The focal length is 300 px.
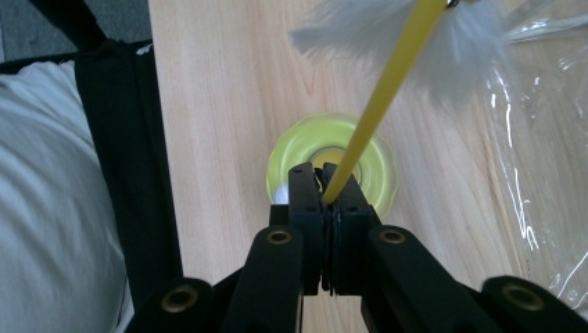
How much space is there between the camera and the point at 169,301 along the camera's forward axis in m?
0.055

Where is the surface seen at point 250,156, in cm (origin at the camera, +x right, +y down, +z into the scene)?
(-3.6, -0.8, 25.0)

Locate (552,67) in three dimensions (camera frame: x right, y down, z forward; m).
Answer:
(0.226, -0.086, 0.261)

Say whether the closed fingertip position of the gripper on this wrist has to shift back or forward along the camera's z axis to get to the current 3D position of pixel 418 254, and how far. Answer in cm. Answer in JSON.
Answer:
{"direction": "back", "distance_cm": 4.8}

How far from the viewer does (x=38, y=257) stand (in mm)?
222

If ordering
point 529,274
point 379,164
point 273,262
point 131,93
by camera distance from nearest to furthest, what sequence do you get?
1. point 273,262
2. point 379,164
3. point 529,274
4. point 131,93

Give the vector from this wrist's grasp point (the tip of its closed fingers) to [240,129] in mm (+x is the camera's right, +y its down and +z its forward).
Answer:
(-53, -37, 140)

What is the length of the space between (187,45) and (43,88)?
0.174 m

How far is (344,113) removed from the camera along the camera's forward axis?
254mm

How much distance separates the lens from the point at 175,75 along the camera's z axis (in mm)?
257

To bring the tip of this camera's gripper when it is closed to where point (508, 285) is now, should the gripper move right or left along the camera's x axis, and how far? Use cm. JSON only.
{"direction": "right", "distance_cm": 3.3}

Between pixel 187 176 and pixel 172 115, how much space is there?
54mm

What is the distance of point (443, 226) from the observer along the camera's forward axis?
0.246 m

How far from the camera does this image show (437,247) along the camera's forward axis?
244 millimetres

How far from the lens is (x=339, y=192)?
0.092 meters

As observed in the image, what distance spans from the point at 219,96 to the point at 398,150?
157 millimetres

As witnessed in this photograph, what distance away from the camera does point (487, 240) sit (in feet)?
0.806

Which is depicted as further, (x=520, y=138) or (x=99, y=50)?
(x=99, y=50)

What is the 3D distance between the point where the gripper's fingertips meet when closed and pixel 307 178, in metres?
0.004

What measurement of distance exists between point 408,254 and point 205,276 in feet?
0.689

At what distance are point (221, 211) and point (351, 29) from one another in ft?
0.625

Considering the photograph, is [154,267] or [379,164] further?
[154,267]

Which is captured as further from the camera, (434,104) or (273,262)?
(434,104)

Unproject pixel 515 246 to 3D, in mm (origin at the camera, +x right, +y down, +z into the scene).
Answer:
(182, 66, 246)

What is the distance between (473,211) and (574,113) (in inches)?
4.92

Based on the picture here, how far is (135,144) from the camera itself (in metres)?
0.306

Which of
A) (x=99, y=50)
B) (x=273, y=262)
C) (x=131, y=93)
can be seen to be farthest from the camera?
(x=99, y=50)
